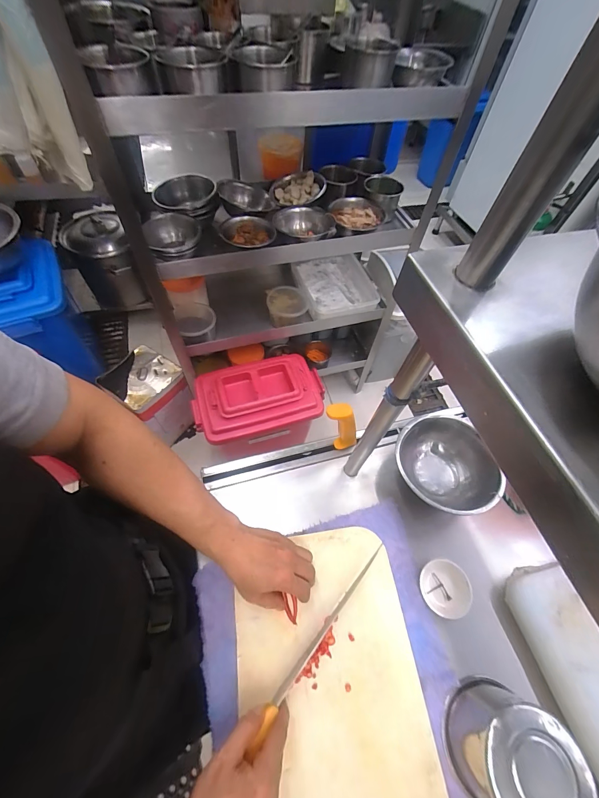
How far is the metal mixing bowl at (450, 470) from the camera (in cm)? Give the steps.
Edges: (416, 418), (477, 514)
Real span ≈ 19.3 cm
Apparent span = sqrt((477 - 416)^2 + (514 - 418)^2) = 114 px
Focal length ≈ 320 px
Depth = focal length * real span / apparent span = 320 * 19.3 / 114 = 54.2 cm
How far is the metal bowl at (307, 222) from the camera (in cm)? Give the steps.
Edges: (274, 226), (334, 222)
Real span ≈ 17.5 cm
Apparent span = sqrt((334 - 274)^2 + (226 - 222)^2) = 60 px
Depth = focal length * real span / apparent span = 320 * 17.5 / 60 = 93.3 cm
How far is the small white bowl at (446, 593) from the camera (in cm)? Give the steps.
Edges: (446, 559), (446, 619)
Real span ≈ 8.8 cm
Apparent span = 619 - 559 = 60 px
Depth = focal length * real span / apparent span = 320 * 8.8 / 60 = 46.9 cm
